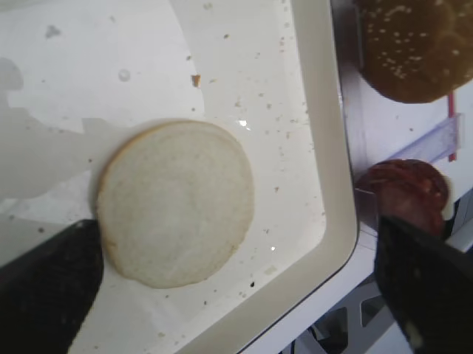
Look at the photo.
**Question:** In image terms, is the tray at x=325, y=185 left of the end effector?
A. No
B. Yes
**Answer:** A.

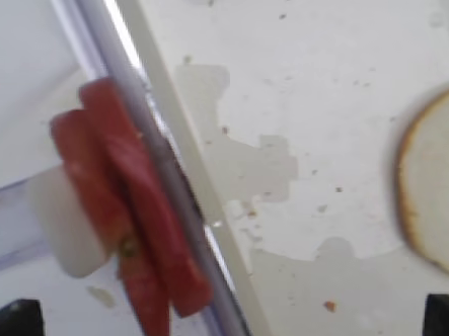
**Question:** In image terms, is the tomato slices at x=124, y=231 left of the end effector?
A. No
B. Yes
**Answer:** B.

